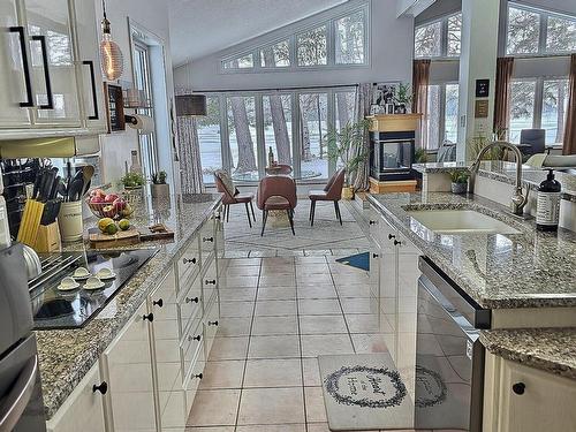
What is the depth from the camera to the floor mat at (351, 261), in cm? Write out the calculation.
Edge pixels: (335, 260), (369, 260)
True span across the view ~ 35.0 cm
Span in pixels = 369 - 335 = 34 px
Focal length ~ 510 px
Depth = focal length * true span / span in pixels = 510 * 35.0 / 34 = 525.0 cm
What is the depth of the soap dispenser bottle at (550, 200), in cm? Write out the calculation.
Edge pixels: (551, 169), (546, 230)
True span across the view ~ 24.2 cm
Span in pixels = sqrt((551 - 546)**2 + (230 - 169)**2) = 61 px
Depth = focal length * true span / span in pixels = 510 * 24.2 / 61 = 202.3 cm
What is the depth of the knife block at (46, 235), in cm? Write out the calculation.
Edge pixels: (51, 223), (51, 252)
True span across the view ~ 11.6 cm
Span in pixels = 252 - 223 = 29 px
Depth = focal length * true span / span in pixels = 510 * 11.6 / 29 = 204.0 cm
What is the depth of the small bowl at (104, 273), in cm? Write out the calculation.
Edge pixels: (95, 275), (114, 272)
True span across the view ~ 6.3 cm
Span in pixels = sqrt((114 - 95)**2 + (275 - 272)**2) = 19 px
Depth = focal length * true span / span in pixels = 510 * 6.3 / 19 = 169.1 cm
